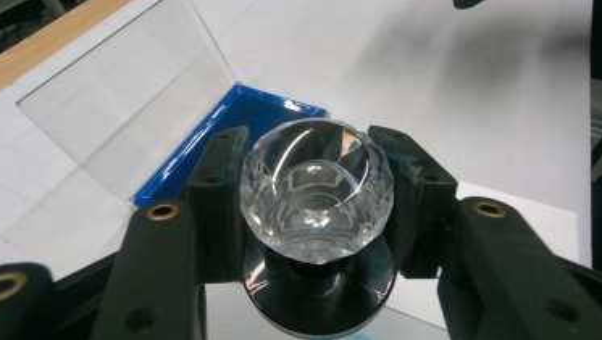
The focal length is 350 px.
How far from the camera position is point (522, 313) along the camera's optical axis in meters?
0.05

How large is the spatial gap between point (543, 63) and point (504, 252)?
341 mm

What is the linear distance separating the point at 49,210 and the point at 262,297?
22.3 centimetres

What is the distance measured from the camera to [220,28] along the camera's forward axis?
0.38 meters

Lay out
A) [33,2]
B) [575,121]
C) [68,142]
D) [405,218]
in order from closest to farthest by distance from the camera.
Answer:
[405,218], [68,142], [575,121], [33,2]

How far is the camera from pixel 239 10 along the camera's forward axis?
407 millimetres

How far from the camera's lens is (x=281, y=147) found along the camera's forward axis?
0.10m

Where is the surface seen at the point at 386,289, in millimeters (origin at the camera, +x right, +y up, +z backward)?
(24, -34, -98)

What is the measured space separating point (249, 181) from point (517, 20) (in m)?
0.41

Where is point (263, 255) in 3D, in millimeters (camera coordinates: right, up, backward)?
(-11, -25, -102)

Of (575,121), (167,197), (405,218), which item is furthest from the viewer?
(575,121)

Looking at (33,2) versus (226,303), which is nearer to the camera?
(226,303)

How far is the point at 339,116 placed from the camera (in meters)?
0.29

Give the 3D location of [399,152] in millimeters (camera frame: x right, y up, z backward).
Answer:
(26, 5, -96)

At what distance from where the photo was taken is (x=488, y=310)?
0.203 ft

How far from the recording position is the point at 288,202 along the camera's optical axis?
0.09 m

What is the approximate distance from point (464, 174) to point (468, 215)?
0.19 metres

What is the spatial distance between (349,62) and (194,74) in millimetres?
148

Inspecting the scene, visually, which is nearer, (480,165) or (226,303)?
(226,303)

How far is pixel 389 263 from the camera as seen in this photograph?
0.330 ft

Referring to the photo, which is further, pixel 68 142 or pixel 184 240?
pixel 68 142

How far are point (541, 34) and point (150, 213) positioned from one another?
418 millimetres

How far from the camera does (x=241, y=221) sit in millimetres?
92
